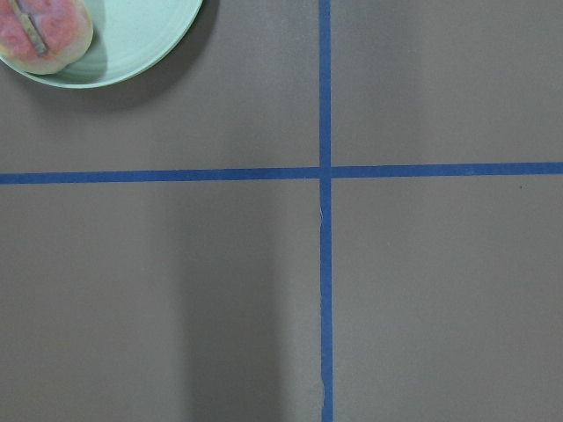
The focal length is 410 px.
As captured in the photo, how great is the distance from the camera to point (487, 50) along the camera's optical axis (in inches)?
13.67

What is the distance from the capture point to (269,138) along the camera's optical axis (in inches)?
14.30

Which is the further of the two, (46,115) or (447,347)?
(46,115)

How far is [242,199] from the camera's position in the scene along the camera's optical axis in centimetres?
36.6

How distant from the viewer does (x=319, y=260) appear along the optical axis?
0.361 metres

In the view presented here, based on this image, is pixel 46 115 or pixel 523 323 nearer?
pixel 523 323

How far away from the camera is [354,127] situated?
14.05 inches

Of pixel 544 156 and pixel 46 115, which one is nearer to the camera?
pixel 544 156

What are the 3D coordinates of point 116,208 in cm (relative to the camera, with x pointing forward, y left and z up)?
(37.6, 15.3, 0.1)

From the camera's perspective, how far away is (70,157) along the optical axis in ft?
1.245

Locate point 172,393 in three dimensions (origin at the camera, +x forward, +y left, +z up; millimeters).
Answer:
(373, 100, -169)

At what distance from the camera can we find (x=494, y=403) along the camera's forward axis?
1.146 ft

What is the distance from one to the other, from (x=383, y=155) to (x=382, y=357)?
0.178 meters

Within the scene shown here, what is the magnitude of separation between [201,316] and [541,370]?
300 millimetres

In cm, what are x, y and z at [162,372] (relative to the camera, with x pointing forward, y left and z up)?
(37.3, 11.0, -15.0)

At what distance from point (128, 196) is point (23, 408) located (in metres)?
0.228

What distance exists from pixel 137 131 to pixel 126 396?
24.6cm

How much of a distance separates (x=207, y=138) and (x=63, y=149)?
138 mm

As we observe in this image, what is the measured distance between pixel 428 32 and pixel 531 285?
0.235 m

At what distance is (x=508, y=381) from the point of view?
348 mm

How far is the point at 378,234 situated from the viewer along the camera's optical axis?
35.6 cm
